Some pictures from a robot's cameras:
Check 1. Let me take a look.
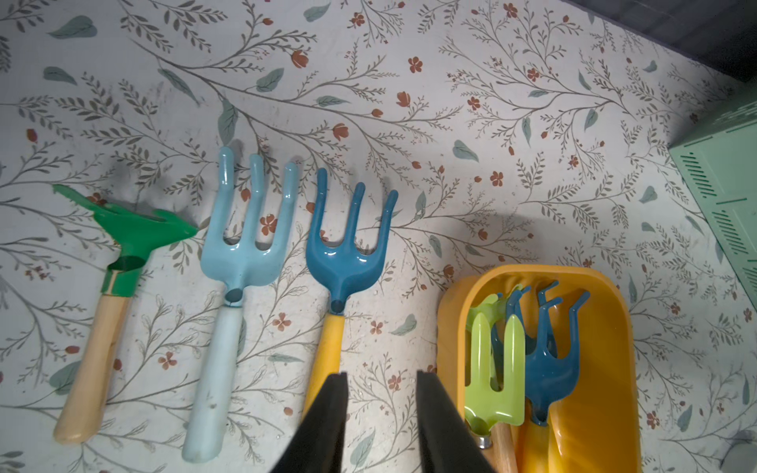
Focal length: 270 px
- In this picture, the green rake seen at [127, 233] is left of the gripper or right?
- left
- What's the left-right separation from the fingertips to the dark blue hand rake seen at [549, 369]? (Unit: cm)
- 16.4 centimetres right
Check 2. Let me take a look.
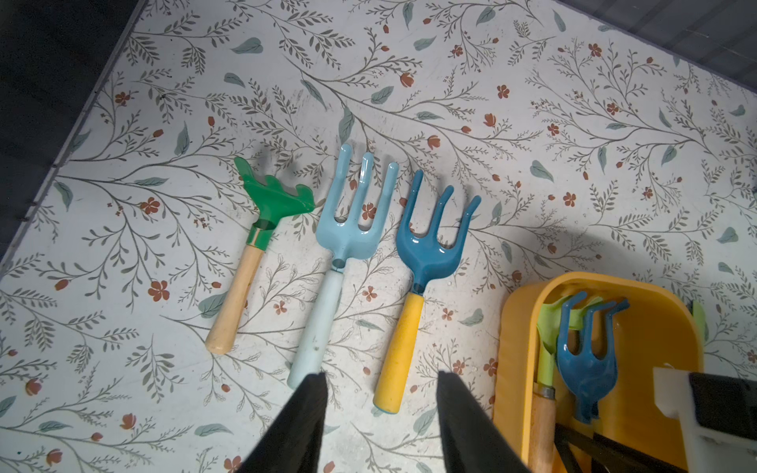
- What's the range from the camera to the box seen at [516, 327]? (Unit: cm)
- 24.6 centimetres
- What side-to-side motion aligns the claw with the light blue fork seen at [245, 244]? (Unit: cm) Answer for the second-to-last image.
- 10.9 centimetres left
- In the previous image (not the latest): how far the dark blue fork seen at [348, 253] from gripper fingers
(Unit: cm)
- 14.9 centimetres
